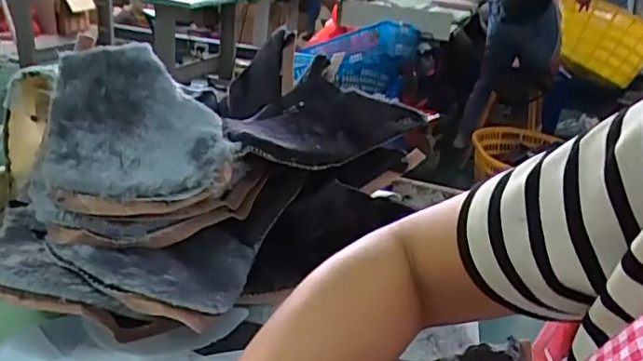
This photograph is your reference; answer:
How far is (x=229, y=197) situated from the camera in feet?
1.773

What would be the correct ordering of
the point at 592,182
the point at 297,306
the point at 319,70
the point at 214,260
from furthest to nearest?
the point at 319,70 → the point at 214,260 → the point at 297,306 → the point at 592,182

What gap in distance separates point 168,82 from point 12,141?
0.203m

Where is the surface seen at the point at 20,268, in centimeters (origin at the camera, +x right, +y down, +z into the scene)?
(-23.0, 6.7, 43.2)

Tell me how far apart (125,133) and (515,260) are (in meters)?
0.352

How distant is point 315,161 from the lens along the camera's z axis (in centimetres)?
60.1

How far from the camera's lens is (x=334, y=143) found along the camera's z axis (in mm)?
625

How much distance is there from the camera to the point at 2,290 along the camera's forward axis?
1.389 feet

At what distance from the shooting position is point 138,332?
1.587 feet

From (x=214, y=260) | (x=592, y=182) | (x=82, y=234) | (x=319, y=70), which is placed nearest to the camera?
(x=592, y=182)

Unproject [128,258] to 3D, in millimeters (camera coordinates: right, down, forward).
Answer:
(-156, 63, 455)

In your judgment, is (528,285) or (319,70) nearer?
(528,285)

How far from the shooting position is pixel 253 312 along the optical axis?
0.537m

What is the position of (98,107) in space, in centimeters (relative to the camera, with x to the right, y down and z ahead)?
(-19.4, -6.3, 49.0)

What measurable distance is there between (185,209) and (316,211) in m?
0.163

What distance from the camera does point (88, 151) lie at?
1.580 feet

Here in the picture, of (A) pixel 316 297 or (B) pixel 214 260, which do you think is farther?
(B) pixel 214 260

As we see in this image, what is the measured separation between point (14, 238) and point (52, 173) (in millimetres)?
92

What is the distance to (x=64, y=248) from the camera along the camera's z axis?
1.478 feet

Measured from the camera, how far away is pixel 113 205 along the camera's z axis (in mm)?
448

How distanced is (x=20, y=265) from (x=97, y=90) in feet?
0.513

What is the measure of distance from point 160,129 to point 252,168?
99 mm

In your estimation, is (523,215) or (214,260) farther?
(214,260)
